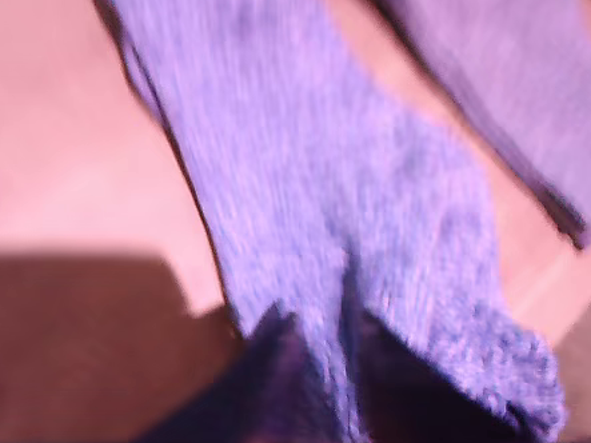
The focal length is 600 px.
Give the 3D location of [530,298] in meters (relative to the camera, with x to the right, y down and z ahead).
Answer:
(0.096, 0.031, 0.248)

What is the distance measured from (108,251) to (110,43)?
90 mm

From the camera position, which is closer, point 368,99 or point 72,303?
point 72,303

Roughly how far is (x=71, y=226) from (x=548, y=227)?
0.643ft

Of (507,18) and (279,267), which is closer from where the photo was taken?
(279,267)

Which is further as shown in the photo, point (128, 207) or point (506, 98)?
point (506, 98)

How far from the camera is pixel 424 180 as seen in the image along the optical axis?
0.225 m

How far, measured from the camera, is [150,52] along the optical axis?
219mm

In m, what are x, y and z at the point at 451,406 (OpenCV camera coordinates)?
(0.023, 0.027, 0.089)

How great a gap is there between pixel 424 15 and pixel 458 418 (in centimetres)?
21.6

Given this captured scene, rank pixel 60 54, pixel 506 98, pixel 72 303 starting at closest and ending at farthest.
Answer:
pixel 72 303 < pixel 60 54 < pixel 506 98

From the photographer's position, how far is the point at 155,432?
0.086 metres

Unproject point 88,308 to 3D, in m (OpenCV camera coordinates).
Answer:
(-0.070, 0.029, 0.207)

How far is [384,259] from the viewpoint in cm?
18.4

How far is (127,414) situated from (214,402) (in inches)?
4.67

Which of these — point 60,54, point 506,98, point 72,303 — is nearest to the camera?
point 72,303

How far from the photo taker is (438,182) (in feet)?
0.758

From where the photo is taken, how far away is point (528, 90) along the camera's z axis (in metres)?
0.272

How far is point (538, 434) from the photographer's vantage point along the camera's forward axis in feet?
0.650

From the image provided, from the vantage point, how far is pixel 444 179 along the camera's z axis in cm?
23.5

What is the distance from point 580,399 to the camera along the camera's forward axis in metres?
1.066

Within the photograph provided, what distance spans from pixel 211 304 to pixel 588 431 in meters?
1.044
